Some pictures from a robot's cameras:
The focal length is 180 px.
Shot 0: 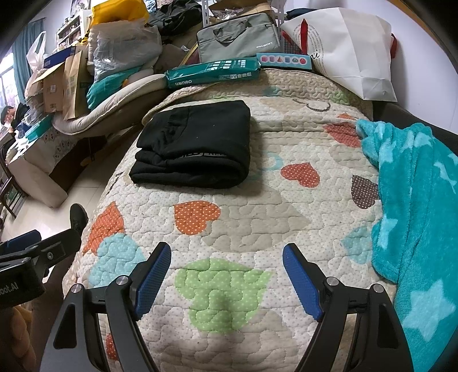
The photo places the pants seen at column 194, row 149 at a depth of 22.3 centimetres.
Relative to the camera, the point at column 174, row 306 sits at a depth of 14.6 centimetres.
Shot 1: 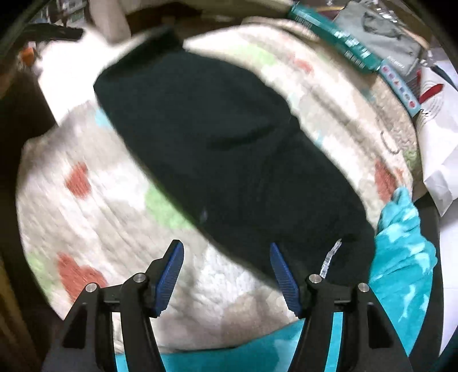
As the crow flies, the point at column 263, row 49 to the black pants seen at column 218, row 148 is 28.2 centimetres.
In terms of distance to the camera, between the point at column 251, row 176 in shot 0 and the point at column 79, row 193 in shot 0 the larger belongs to the point at column 79, row 193 in shot 0.
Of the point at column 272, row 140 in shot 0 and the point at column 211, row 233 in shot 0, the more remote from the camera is the point at column 272, row 140 in shot 0.
